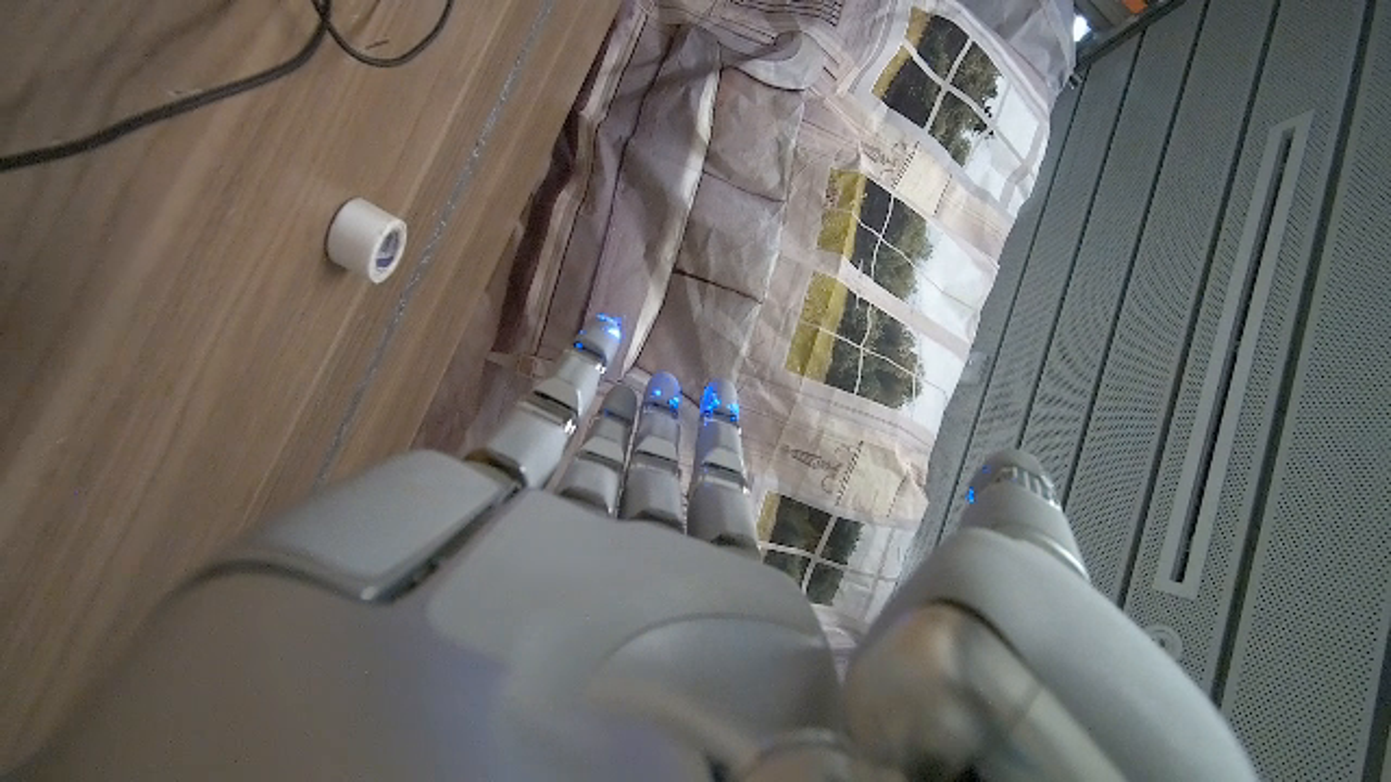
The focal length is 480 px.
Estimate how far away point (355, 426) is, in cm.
45.1
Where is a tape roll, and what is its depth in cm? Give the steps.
Location: (366, 240)
Opposite edges: (350, 272), (381, 210)
Apparent size = √((381 − 350)² + (272 − 210)²) = 69 px
Real size ≈ 4.0 cm
Depth = focal length × real size / apparent size = 480 × 4.0 / 69 = 27.8 cm
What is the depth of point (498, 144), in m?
0.500
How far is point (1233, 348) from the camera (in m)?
1.204
